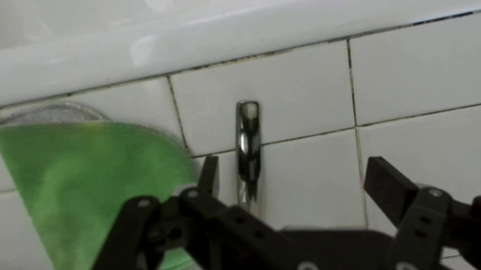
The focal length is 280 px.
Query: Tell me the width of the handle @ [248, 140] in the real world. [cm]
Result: 1.6 cm
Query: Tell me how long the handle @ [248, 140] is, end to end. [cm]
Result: 6.9 cm
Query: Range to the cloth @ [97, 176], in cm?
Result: 16.7 cm
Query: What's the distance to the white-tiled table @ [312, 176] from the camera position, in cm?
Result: 18.6 cm
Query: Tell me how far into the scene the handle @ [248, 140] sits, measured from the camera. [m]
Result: 0.175 m
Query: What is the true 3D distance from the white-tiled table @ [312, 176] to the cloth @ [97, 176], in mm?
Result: 136 mm
